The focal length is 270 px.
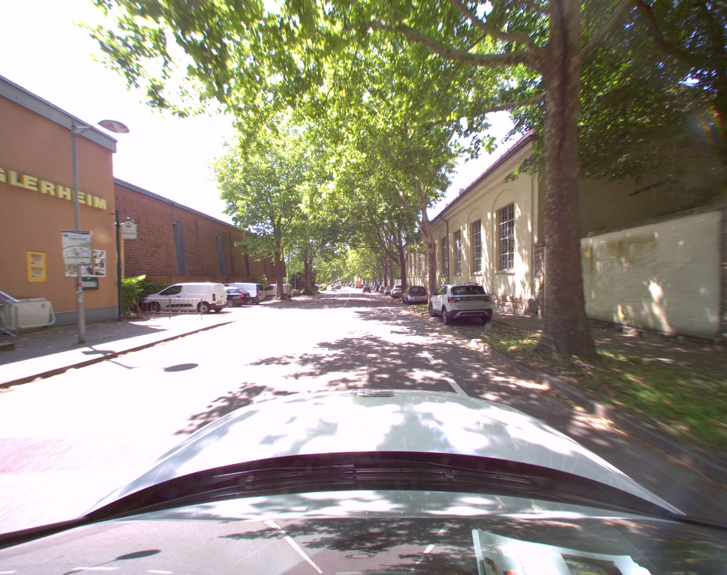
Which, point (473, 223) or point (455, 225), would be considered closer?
point (473, 223)

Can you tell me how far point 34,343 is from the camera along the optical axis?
288 inches

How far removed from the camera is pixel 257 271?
34.3 m

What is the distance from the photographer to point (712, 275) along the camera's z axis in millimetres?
5355

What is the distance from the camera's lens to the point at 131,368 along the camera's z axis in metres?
5.47

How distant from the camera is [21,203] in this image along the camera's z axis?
864 centimetres

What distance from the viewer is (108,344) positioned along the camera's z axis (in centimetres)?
736

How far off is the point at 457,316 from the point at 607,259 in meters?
4.61

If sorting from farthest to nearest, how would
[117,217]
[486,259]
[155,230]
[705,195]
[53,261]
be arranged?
[155,230], [486,259], [117,217], [53,261], [705,195]

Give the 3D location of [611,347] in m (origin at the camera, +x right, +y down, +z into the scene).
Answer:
(5.15, 1.30, 5.77)

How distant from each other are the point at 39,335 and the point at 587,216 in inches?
779

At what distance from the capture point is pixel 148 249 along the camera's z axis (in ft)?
56.5

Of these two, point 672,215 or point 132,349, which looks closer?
point 672,215

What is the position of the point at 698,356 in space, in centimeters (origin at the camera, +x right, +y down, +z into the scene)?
(598, 126, 493)

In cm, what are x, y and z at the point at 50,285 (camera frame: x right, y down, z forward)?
(-1102, 0, 941)

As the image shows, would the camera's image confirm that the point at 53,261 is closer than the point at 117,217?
Yes

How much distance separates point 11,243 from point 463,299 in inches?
579

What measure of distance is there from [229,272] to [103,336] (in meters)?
19.7

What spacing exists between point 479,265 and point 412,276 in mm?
22949

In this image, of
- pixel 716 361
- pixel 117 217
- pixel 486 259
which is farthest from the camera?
pixel 486 259

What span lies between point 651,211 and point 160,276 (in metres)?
26.3

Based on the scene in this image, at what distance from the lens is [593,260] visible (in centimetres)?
820

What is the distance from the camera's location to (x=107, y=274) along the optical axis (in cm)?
1147
